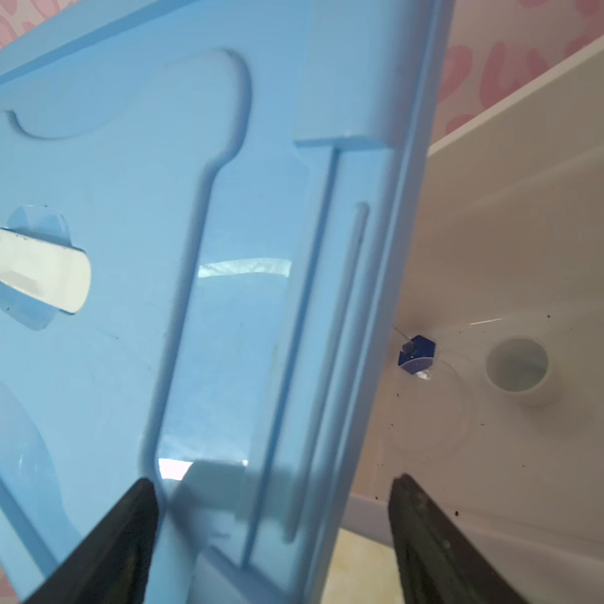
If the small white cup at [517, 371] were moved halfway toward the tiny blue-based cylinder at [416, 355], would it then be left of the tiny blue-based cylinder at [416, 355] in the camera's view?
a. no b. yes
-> a
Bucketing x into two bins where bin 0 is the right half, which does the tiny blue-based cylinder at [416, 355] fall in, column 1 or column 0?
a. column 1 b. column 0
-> b
